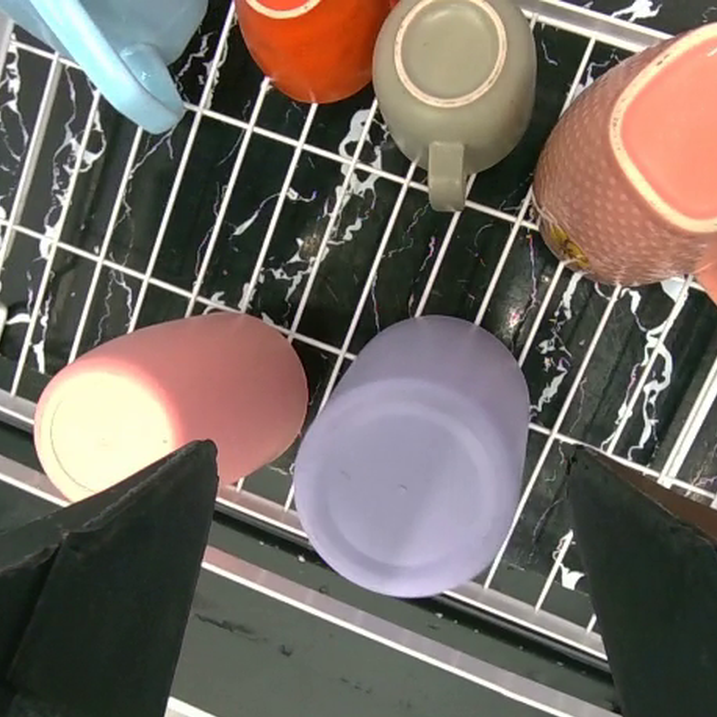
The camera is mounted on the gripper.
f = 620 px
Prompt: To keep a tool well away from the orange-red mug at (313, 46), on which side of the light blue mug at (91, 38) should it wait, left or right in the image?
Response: Left.

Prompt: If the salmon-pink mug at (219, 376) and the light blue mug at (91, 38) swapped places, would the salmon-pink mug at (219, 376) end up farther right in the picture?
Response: No.

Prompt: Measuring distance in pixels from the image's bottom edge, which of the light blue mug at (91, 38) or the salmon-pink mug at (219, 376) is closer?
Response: The salmon-pink mug.

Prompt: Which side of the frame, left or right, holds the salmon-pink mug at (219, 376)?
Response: Left.

